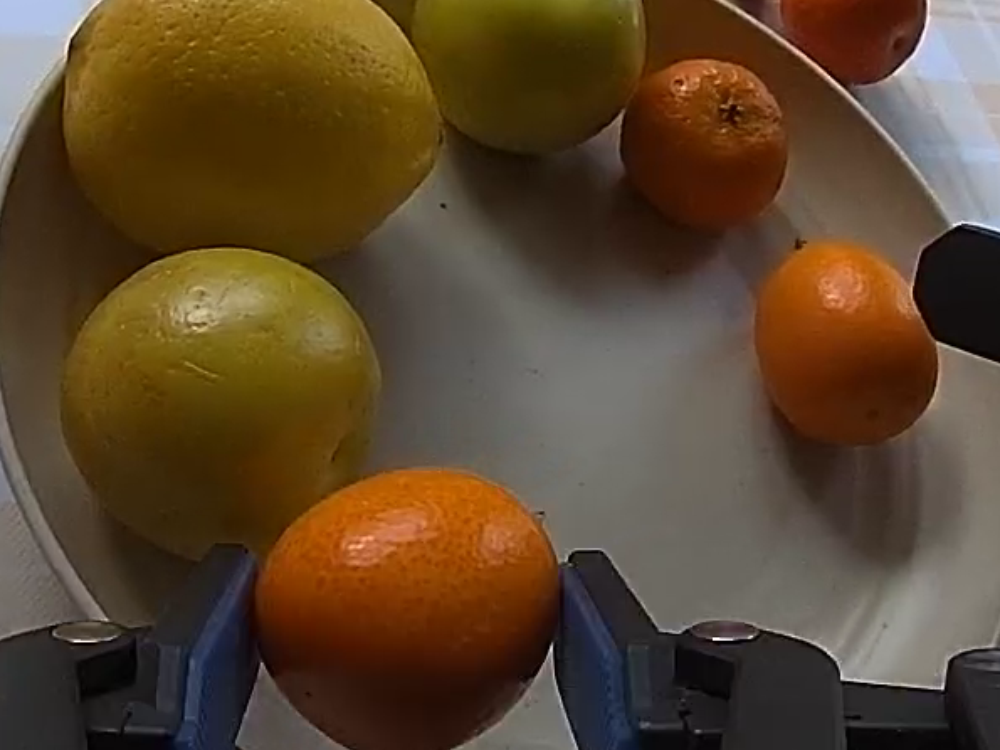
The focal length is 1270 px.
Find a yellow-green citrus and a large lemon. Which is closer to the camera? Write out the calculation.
Yellow-green citrus: at (219, 397), depth ≈ 16.8 cm
Large lemon: at (249, 103), depth ≈ 19.1 cm
Depths: 16.8 < 19.1
Answer: yellow-green citrus
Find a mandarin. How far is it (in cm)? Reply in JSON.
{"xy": [409, 602], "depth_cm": 12.3}
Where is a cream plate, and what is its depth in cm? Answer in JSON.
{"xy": [594, 322], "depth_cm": 24.4}
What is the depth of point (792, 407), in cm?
22.9
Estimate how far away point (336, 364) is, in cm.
17.7
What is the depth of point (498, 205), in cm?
25.3
